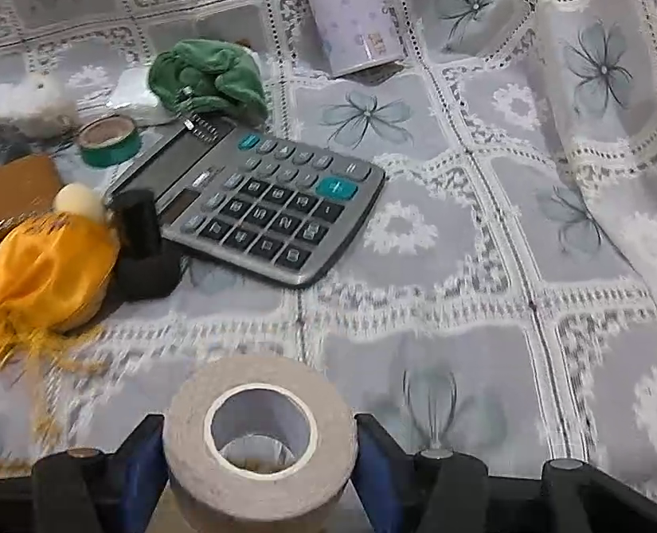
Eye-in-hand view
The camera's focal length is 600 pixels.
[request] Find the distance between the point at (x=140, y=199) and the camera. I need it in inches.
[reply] Roughly 11.2 inches.
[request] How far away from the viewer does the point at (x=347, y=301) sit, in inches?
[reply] The camera is 11.6 inches from the point at (x=347, y=301).
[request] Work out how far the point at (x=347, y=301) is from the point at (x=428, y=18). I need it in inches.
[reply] It's about 12.2 inches.
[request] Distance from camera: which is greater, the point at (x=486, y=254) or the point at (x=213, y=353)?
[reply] Probably the point at (x=486, y=254).
